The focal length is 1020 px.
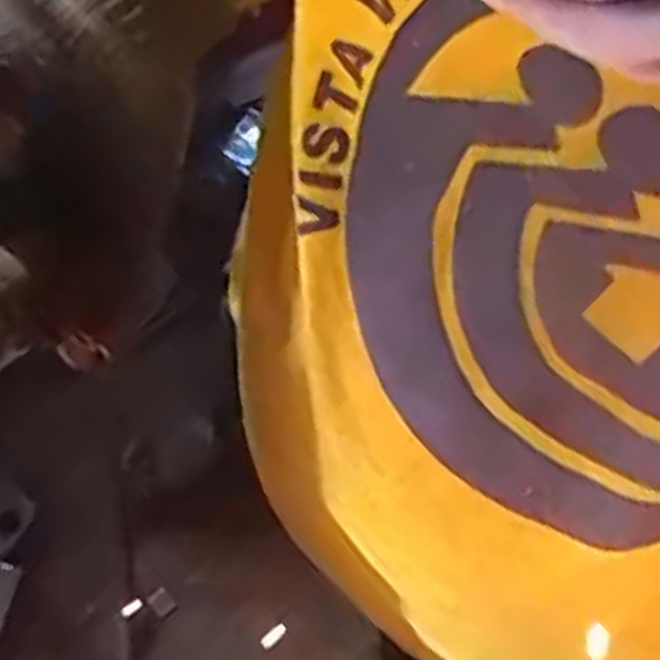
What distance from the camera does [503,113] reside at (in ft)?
0.775

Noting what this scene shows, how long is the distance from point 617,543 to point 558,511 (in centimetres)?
1.6

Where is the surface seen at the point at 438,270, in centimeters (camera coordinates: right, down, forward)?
(2.8, -1.6, 26.5)

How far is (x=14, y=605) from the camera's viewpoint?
113.2cm

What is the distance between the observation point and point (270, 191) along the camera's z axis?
0.321 metres

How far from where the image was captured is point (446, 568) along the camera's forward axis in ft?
0.970

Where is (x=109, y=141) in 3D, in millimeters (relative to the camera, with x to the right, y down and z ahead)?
(-63, -54, 283)

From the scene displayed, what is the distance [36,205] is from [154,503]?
999 millimetres

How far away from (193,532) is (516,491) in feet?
3.344

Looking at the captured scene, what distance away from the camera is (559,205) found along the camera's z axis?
0.777 ft

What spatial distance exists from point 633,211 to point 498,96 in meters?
0.041

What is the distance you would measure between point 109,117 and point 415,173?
8.9cm

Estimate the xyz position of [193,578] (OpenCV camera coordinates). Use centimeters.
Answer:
(-16.4, 29.3, 122.8)

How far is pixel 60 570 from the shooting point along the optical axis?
3.823 feet

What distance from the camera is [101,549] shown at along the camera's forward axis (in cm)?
119.8

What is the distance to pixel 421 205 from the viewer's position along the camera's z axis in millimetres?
265

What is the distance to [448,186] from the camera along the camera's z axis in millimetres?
256
